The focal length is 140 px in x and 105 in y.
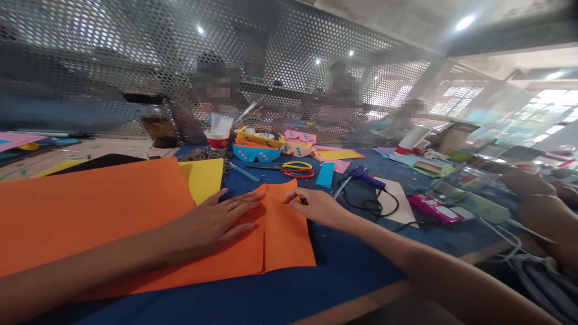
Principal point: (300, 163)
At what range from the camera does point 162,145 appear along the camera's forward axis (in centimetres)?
45.1

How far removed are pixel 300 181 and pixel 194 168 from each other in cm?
27.6

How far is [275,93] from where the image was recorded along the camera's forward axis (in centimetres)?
205.5

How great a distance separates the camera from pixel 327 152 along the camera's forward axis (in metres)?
0.609

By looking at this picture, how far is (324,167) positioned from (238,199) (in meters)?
0.298

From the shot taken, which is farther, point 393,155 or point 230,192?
point 393,155

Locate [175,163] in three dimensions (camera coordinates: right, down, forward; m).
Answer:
(-0.283, 0.000, 0.321)

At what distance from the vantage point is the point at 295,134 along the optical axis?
0.545 m

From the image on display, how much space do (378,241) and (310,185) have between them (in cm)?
21.4

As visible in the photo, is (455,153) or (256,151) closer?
(256,151)

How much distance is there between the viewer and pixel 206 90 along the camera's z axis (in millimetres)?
900

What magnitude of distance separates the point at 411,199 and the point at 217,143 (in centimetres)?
60.8

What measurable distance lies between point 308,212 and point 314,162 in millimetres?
289

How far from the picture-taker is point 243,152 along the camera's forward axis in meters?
0.432

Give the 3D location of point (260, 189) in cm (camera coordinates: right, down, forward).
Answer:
(-9.4, 8.3, 33.5)

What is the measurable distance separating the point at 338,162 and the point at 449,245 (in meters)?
0.365

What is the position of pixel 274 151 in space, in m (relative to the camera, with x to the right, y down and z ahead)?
(-0.083, -0.048, 0.454)

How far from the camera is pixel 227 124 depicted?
0.435m

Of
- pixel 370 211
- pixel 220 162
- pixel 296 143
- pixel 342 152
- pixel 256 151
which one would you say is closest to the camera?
pixel 370 211

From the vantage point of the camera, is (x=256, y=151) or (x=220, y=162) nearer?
(x=220, y=162)

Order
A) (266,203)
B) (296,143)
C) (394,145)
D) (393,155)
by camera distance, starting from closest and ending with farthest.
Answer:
(266,203)
(296,143)
(393,155)
(394,145)

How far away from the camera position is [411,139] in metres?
0.685

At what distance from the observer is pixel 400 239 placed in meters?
0.203
